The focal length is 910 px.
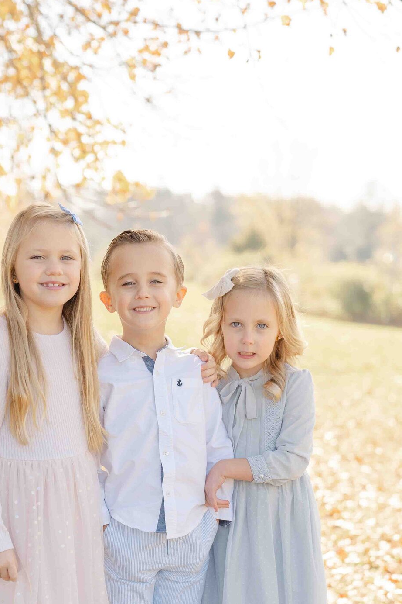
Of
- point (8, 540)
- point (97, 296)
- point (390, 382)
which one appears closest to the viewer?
point (8, 540)

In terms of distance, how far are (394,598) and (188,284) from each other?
22137 millimetres

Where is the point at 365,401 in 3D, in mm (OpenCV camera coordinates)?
(2276, 1380, 12549)

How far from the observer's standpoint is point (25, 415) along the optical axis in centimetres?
264

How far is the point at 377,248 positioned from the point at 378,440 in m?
29.7

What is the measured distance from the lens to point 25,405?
262cm

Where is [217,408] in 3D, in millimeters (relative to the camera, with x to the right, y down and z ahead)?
(54, 345, 2916)

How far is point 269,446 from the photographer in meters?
2.92

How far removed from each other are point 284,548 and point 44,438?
2.75 feet

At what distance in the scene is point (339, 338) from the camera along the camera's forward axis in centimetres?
1829

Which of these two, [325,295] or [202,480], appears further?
[325,295]

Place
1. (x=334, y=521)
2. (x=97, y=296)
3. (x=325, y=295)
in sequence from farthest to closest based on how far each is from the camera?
(x=325, y=295) > (x=97, y=296) > (x=334, y=521)

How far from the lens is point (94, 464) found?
277 cm

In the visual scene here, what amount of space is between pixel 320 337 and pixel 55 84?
1240cm

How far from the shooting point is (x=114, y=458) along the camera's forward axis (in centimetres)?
277

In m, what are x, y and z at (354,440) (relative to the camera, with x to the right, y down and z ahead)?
(1.75, 1.58, 10.30)

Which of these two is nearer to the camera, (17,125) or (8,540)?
(8,540)

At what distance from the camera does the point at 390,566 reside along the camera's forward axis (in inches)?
236

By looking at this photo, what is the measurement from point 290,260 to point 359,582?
21361 mm

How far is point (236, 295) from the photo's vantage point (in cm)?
295

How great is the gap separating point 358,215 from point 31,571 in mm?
39911

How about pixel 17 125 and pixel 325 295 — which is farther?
pixel 325 295

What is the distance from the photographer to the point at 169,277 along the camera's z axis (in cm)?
287
